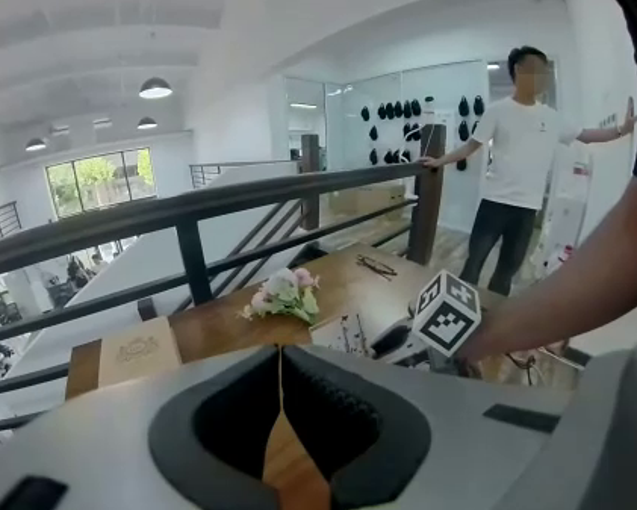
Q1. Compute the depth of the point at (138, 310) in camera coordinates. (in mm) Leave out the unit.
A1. 1687

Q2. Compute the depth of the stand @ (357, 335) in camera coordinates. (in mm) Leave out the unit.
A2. 367

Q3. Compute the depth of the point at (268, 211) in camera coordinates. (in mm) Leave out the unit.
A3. 2394

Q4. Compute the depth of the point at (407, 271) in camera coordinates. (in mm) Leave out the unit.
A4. 737

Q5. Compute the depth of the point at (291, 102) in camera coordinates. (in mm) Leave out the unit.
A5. 3454

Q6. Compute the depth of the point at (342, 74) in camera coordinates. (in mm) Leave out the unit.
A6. 3328

